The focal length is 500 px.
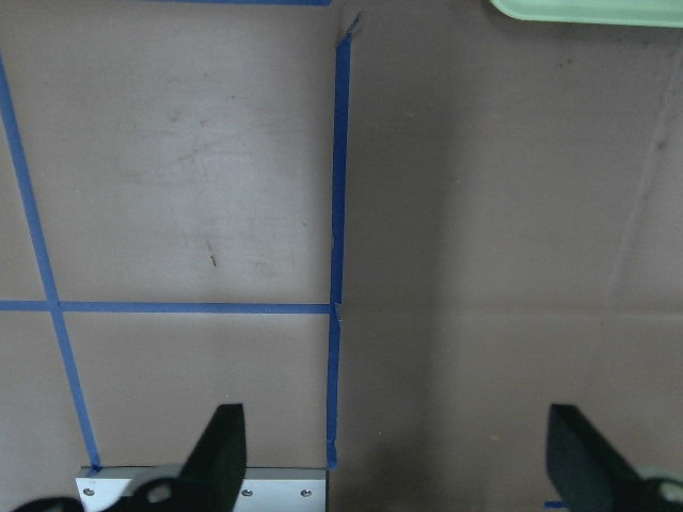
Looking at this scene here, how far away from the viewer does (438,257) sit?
413 millimetres

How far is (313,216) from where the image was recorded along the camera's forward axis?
39.5 cm

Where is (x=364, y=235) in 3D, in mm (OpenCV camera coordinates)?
(11, -17, 403)

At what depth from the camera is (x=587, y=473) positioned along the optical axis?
0.367ft

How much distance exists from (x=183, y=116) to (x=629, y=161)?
33.7cm

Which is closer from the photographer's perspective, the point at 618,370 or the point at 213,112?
the point at 213,112

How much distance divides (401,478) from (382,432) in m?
0.067

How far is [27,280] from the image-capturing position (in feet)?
1.356

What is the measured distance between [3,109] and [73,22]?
84mm

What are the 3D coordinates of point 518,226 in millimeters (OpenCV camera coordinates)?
(135, -24, 403)

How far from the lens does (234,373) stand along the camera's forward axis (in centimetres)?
45.9

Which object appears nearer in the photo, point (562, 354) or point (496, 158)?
point (496, 158)

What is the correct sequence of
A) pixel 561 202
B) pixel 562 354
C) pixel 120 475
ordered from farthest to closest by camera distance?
1. pixel 120 475
2. pixel 562 354
3. pixel 561 202

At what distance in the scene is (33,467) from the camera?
1.657 ft

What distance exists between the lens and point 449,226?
0.402 meters

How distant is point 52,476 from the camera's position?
20.09 inches

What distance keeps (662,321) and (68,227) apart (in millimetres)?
512

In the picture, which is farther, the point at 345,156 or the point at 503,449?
the point at 503,449

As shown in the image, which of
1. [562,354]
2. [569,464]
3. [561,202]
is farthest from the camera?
[562,354]

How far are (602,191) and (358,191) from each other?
19.3cm

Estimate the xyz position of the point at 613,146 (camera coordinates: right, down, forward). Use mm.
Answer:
(199, -83, 377)

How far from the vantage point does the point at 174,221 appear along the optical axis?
39.3cm

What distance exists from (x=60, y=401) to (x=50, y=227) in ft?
0.592
